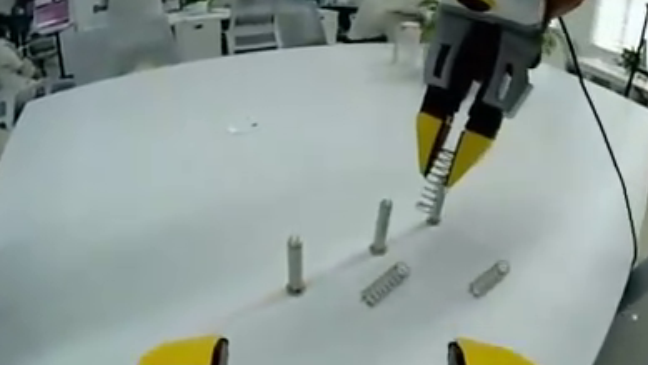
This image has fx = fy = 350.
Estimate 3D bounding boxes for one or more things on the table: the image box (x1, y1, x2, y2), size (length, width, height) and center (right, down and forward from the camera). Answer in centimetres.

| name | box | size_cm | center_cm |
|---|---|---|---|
| metal bolt | [287, 237, 305, 295] | [1.1, 0.8, 5.3] | [-2.4, 7.3, 27.9] |

